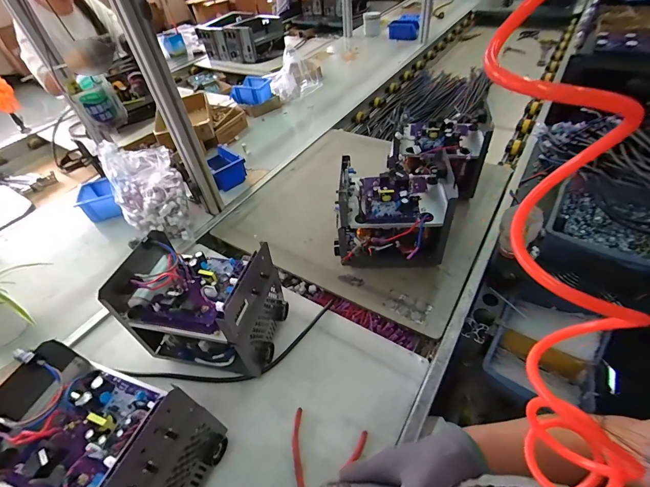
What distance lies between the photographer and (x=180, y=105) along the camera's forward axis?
675 mm

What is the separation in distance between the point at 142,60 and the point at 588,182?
927 mm

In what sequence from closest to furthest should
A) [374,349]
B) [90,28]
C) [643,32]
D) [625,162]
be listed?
[374,349] < [625,162] < [643,32] < [90,28]

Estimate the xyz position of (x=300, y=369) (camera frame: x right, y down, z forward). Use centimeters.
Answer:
(-4.2, 21.6, 55.7)

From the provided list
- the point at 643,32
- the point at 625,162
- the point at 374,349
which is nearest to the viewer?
the point at 374,349

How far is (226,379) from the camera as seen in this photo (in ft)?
1.860

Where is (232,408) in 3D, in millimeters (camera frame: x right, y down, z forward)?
(-153, 272, 534)

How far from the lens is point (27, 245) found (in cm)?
85.8

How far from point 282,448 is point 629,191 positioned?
32.15 inches

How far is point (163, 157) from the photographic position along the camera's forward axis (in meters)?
0.744

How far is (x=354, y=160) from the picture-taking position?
3.117ft

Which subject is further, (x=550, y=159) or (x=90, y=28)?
(x=90, y=28)

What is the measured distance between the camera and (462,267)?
66.6 cm

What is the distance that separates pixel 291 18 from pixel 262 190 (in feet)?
6.713

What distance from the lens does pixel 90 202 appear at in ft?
2.819

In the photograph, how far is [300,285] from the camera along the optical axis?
742mm

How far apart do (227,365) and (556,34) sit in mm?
2212

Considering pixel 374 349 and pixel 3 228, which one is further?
pixel 3 228

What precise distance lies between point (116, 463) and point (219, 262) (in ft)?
1.002

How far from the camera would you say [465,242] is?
727 mm

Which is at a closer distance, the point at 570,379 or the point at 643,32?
the point at 570,379

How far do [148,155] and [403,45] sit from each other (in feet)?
5.003

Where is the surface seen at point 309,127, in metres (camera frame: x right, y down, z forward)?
(-0.062, -0.479, 1.336)
